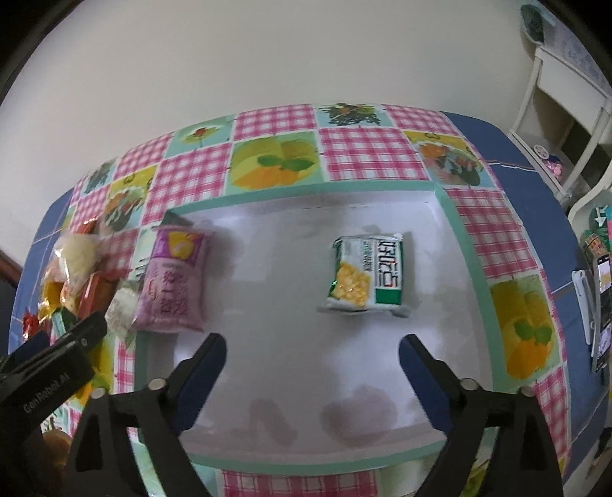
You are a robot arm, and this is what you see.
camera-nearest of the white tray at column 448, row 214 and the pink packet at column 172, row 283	the pink packet
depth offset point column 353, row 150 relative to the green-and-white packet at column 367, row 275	10.0 centimeters
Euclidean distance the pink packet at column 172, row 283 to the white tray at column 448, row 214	25.5 centimeters
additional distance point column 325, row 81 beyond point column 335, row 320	11.0 centimeters
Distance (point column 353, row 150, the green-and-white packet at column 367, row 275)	18.3 centimeters
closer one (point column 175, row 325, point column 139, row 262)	point column 175, row 325
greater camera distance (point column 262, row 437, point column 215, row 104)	point column 215, row 104
